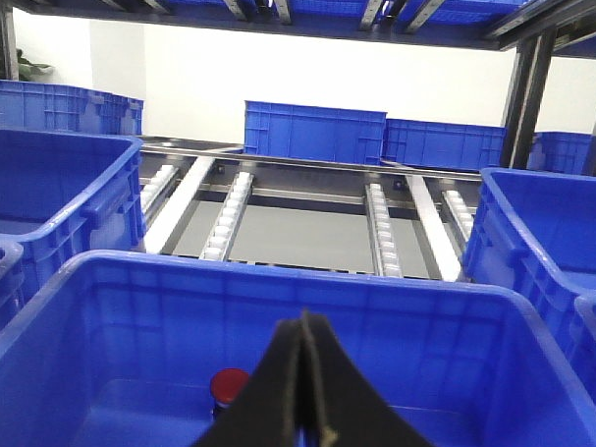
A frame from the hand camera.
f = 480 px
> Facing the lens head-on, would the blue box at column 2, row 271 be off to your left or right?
right
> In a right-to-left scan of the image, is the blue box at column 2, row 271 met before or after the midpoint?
after
